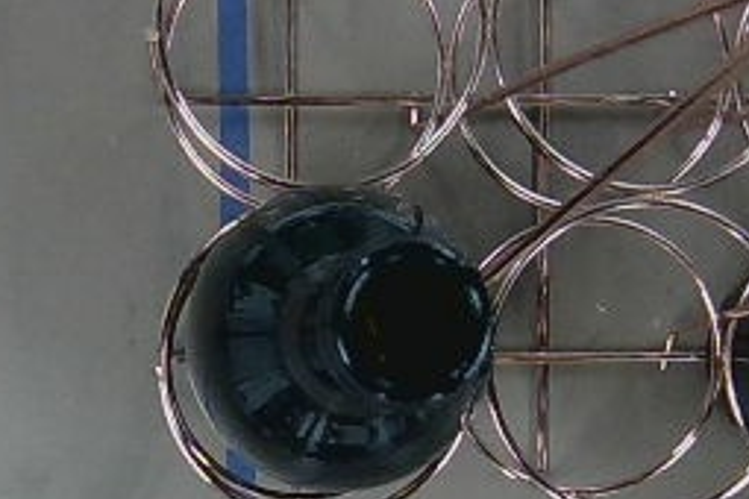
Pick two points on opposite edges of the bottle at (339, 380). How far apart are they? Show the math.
Real size ~ 6.9 cm
Opposite edges: (339, 192), (339, 491)
Size in pixels = 491 - 192 = 299 px
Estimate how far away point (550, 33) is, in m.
0.47
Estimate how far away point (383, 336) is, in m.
0.22
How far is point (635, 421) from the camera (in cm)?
47.7
